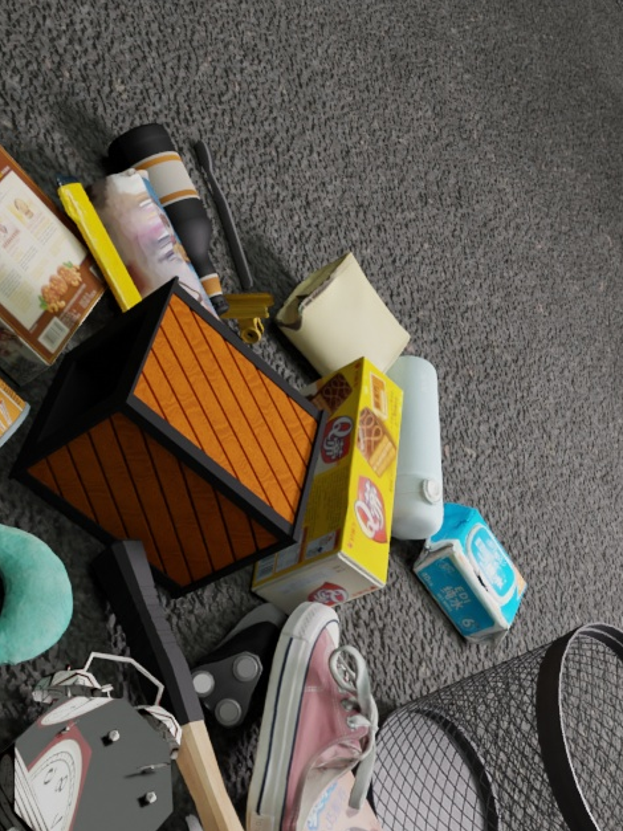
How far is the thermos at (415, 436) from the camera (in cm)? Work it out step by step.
Edge pixels: (414, 356), (418, 540)
Real size across the view ≈ 19.2 cm
Size in pixels = √((418 − 414)² + (540 − 356)²) = 184 px
Focal length ≈ 1220 px
Depth = focal length × real size / size in pixels = 1220 × 19.2 / 184 = 127.3 cm
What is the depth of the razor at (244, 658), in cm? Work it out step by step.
Edge pixels: (278, 608), (207, 715)
Real size across the view ≈ 10.4 cm
Size in pixels = √((278 − 207)² + (715 − 608)²) = 128 px
Depth = focal length × real size / size in pixels = 1220 × 10.4 / 128 = 99.1 cm
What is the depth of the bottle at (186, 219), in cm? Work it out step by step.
Edge pixels: (108, 148), (229, 307)
Real size across the view ≈ 18.4 cm
Size in pixels = √((229 − 108)² + (307 − 148)²) = 200 px
Depth = focal length × real size / size in pixels = 1220 × 18.4 / 200 = 112.2 cm
